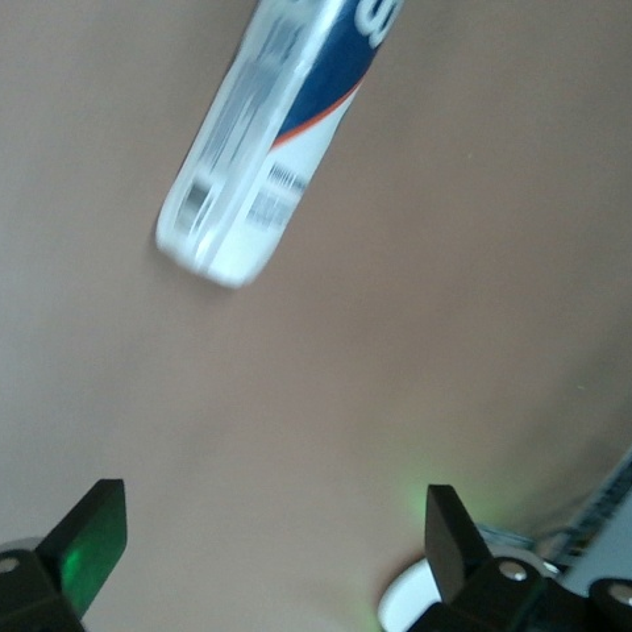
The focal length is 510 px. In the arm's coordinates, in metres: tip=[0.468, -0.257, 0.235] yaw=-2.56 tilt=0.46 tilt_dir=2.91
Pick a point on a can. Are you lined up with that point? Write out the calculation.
Can: at (279, 137)
Spot straight below the gripper: (186, 281)
Offset right in the picture ≈ 0.054 m
Offset up in the picture ≈ 0.102 m
Picture right, in the arm's axes = (cos(yaw), sin(yaw)) = (cos(-2.56), sin(-2.56)) = (-0.836, -0.549)
Picture up, in the arm's axes = (-sin(yaw), cos(yaw)) = (0.549, -0.836)
Move = offset right × picture right + offset up × picture up = 0.054 × (-0.836, -0.549) + 0.102 × (0.549, -0.836) = (0.011, -0.115) m
Goal = tip + move = (0.468, -0.257) + (0.011, -0.115) = (0.479, -0.372) m
Length of the move = √(0.011² + (-0.115)²) = 0.116 m
Lined up (within 0.02 m)? 0.116 ≥ 0.02, so no
